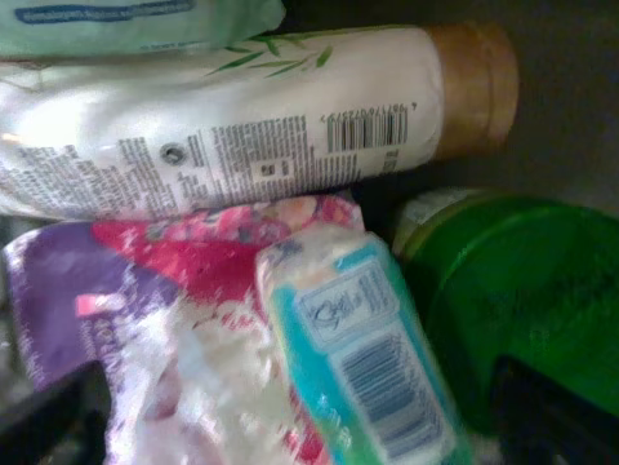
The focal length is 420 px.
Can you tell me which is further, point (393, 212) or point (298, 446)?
point (393, 212)

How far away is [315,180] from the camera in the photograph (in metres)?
0.142

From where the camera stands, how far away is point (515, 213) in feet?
0.373

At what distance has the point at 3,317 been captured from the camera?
7.40 inches

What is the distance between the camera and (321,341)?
3.44 inches

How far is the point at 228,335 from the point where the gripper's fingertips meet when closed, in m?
0.040

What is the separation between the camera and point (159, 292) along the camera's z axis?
128 millimetres

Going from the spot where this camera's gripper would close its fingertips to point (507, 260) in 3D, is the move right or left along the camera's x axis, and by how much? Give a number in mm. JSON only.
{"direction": "right", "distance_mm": 55}

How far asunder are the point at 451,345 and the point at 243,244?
0.068m

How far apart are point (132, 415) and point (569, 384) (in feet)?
0.426

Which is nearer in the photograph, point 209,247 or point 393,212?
point 209,247

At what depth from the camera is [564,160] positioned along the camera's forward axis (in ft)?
0.612

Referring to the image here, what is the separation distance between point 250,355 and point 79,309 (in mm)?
56

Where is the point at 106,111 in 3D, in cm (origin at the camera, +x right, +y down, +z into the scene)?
(-6.0, -3.5, 12.2)

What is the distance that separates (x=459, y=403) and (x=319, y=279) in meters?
0.063

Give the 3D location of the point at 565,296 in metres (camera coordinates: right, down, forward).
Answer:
(0.069, 0.017, 0.113)

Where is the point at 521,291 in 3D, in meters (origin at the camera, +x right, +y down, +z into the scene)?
(0.057, 0.016, 0.113)

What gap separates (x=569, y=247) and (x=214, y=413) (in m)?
0.114

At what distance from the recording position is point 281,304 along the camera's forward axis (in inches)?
3.57

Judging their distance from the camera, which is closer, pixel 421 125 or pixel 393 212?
pixel 421 125

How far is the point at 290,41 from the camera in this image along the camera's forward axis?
13.9cm

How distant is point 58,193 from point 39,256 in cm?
2.1

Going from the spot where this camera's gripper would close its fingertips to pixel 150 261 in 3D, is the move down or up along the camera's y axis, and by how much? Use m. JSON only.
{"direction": "up", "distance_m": 0.025}

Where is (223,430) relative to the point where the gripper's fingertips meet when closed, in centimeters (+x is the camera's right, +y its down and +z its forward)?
(-2.5, 2.9, 3.6)

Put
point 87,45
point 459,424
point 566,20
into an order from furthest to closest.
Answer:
point 566,20
point 87,45
point 459,424

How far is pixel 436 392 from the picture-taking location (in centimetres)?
9.0

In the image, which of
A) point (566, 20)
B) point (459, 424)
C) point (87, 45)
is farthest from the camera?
point (566, 20)
